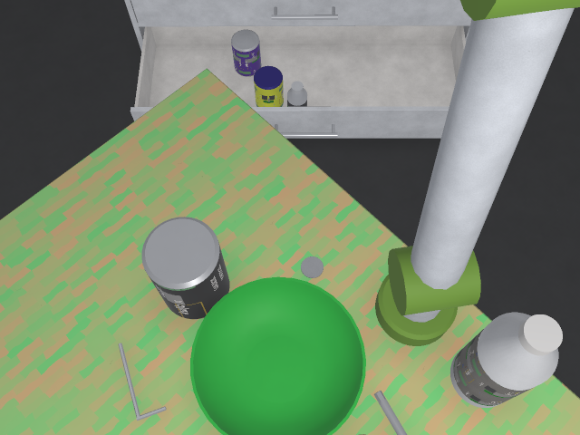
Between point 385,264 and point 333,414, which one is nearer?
point 333,414

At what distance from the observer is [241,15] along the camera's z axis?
5.077 feet

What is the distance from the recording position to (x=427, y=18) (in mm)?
1555

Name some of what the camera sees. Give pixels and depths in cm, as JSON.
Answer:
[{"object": "bottle", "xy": [507, 359], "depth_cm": 50.7}, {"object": "coin", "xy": [312, 267], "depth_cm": 68.8}]

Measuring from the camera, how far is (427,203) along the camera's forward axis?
1.547 ft

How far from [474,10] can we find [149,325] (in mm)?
484

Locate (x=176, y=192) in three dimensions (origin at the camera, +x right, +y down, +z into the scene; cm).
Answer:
(-13.5, -3.0, 73.1)

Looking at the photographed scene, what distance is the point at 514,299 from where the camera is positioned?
1.43 metres

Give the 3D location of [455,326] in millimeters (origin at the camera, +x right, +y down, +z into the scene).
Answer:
(178, 117, 660)

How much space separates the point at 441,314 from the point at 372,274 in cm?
9.2

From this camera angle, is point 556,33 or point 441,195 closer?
point 556,33

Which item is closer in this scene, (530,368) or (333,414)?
(530,368)

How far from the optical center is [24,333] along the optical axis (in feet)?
2.16

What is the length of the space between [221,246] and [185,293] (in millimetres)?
129

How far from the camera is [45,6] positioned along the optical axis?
181.8cm

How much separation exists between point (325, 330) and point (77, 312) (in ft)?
0.89

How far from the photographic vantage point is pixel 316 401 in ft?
2.04

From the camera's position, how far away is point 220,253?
0.59 meters
